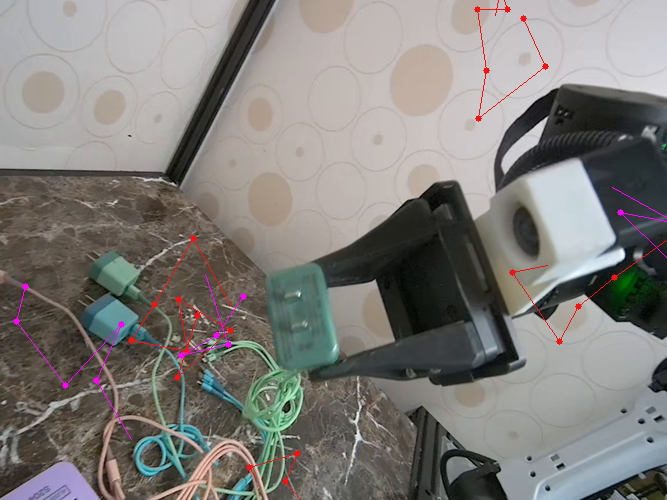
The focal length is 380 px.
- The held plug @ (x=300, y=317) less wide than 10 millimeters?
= nope
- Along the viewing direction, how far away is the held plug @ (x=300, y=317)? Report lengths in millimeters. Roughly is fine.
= 173
